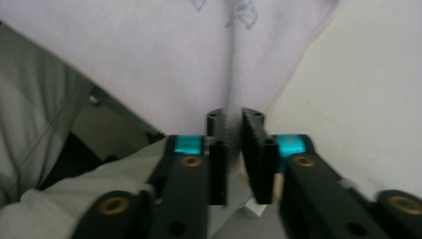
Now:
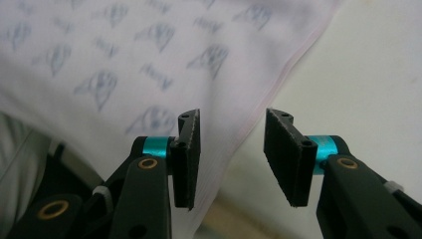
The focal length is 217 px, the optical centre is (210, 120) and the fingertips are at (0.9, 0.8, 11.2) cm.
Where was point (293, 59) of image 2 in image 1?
[314, 31]
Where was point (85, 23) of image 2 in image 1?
out of view
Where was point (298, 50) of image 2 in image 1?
[317, 24]
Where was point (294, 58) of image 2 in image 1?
[315, 31]
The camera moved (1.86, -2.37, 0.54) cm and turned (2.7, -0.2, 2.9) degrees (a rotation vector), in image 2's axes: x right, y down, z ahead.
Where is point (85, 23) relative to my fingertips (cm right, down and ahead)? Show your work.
Same point in image 1: out of view, so can't triangulate
Depth by eye ≈ 17.5 cm
Right of the camera = (x − centre x) × depth ÷ focal length = (85 − 210) × 17.5 ÷ 217 = -10.1 cm
Down from the camera = (y − centre y) × depth ÷ focal length = (23 − 120) × 17.5 ÷ 217 = -7.8 cm
From the fingertips = (right, down, depth) − fingertips = (-10.1, -7.8, 17.5) − (0.9, 0.8, 11.2) = (-11.0, -8.6, 6.3) cm
Between the fingers? no
